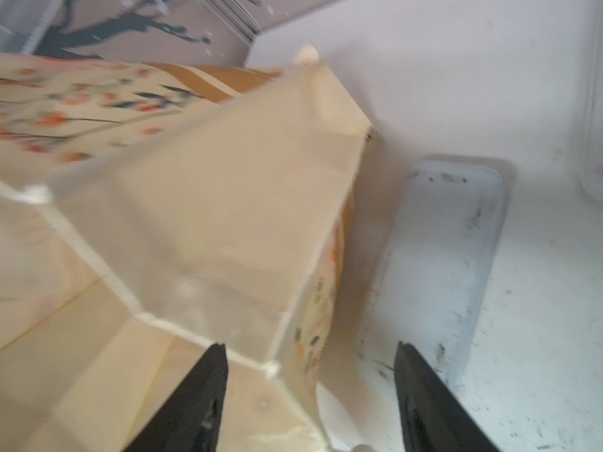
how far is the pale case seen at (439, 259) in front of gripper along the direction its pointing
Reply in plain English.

It's 145 mm.

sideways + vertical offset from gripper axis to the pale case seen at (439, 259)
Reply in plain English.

Move the gripper 110 mm to the right and 77 mm down.

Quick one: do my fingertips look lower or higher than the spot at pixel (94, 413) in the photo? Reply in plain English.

The fingertips are higher in the photo.

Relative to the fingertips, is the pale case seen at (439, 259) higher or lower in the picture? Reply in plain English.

In the picture, the pale case seen at (439, 259) appears higher than the fingertips.

